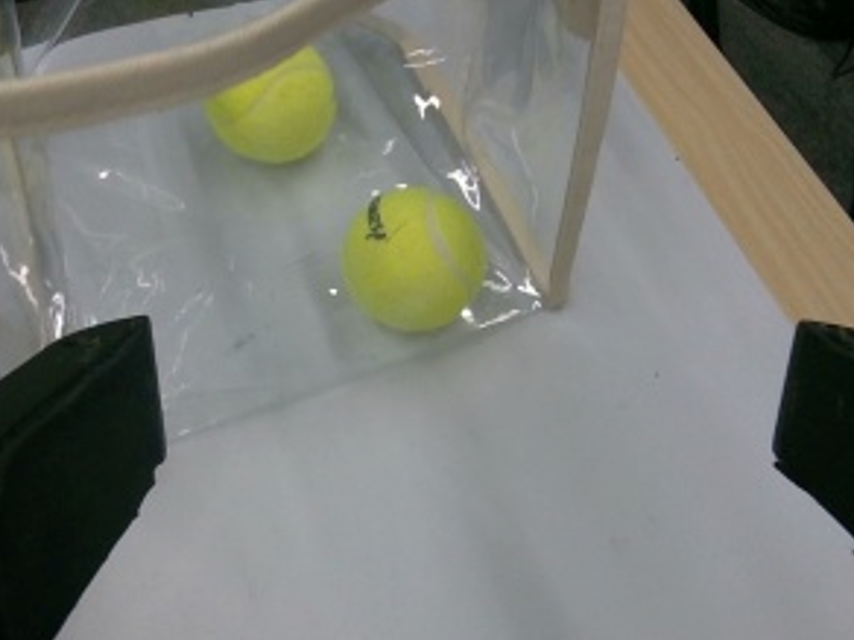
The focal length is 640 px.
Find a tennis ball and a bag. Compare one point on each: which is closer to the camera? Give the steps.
Tennis ball: at (413, 249), depth ≈ 27.3 cm
Bag: at (33, 203), depth ≈ 33.7 cm
Comparison: 27.3 < 33.7
Closer to the camera: tennis ball
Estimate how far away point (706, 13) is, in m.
1.283
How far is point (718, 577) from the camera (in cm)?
28.0
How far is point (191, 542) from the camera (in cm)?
27.1
